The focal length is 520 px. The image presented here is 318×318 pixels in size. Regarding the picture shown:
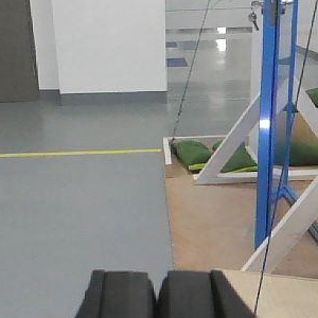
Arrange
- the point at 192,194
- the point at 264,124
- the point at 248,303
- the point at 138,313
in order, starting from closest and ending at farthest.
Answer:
the point at 138,313, the point at 248,303, the point at 264,124, the point at 192,194

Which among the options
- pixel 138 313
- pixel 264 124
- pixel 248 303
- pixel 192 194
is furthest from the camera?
pixel 192 194

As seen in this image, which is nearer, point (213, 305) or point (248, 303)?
point (213, 305)

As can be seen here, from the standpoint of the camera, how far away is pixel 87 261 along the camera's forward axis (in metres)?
2.104

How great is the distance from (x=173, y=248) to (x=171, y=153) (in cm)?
125.6

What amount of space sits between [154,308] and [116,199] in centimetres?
262.4

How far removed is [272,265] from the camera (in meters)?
1.752

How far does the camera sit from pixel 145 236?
2.293 metres

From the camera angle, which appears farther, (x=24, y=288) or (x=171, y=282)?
(x=24, y=288)

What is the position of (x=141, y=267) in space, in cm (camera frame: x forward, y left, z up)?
(203.2, 6.9, -42.4)

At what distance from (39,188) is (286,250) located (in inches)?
62.97

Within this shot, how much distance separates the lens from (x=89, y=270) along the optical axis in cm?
202.1

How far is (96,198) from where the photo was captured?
273.0 cm

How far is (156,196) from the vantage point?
8.980 feet

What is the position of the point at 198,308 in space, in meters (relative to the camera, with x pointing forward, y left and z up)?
(0.098, -0.007, -0.028)

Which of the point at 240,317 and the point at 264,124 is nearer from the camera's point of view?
the point at 240,317

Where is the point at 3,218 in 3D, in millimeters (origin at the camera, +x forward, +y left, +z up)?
(2531, 753, -291)

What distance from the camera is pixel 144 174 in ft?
10.093

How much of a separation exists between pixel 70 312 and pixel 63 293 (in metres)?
0.131

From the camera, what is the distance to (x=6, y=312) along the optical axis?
178.2 centimetres

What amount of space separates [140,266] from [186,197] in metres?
0.695

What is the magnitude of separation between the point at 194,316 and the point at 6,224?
2493mm

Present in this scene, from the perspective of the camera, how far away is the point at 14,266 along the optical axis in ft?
6.830
